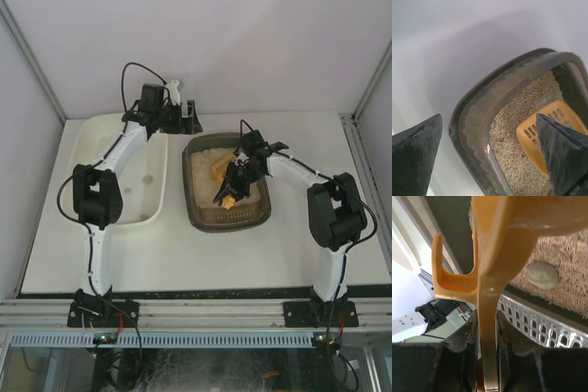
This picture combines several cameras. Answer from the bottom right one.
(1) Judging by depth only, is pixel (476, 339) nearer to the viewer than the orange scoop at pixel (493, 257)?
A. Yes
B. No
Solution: B.
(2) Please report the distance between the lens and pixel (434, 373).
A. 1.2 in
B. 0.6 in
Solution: A.
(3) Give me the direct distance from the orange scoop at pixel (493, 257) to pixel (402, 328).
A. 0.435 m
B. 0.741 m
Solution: A.
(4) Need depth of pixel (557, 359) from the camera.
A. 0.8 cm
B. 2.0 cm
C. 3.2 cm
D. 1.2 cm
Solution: C.
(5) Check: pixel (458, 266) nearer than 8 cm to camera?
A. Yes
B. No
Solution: B.
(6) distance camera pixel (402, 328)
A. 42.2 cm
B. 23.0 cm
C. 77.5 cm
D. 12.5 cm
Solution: A.
